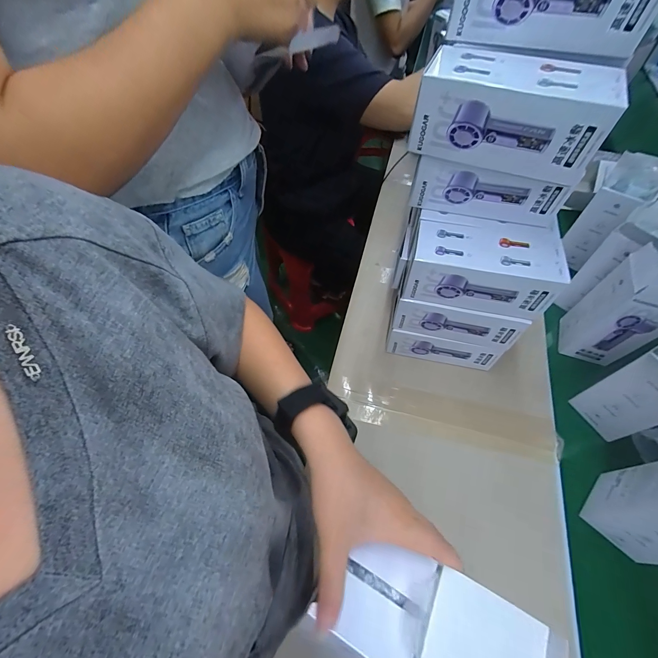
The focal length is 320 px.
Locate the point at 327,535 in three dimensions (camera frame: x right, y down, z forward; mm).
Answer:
(-1, 137, 214)

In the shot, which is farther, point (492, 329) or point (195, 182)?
point (492, 329)

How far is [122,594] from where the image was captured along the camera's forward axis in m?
0.134

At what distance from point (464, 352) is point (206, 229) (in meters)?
0.397

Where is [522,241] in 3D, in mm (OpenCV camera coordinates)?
(225, -102, 376)

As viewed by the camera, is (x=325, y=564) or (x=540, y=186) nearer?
(x=325, y=564)

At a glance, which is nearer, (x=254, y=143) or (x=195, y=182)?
(x=195, y=182)

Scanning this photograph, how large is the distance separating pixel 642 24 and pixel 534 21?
0.084 metres

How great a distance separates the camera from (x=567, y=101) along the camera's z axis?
263mm

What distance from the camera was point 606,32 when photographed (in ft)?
0.903

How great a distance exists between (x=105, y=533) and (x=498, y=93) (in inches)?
15.67

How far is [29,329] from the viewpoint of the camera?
0.134m

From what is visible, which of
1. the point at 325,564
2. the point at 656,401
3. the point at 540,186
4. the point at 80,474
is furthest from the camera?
the point at 656,401

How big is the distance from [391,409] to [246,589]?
345 mm

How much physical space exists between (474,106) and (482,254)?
0.144 meters

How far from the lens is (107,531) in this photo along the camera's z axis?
134mm

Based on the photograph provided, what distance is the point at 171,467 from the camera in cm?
15.4

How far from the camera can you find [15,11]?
23.3 cm

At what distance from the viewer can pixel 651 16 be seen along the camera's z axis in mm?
270

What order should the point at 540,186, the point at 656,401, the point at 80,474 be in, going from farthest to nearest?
the point at 656,401
the point at 540,186
the point at 80,474

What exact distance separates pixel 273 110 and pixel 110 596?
1088 millimetres

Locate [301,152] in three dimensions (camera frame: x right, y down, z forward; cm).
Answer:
(-8.5, -55.0, 100.3)

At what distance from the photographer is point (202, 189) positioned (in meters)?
0.381
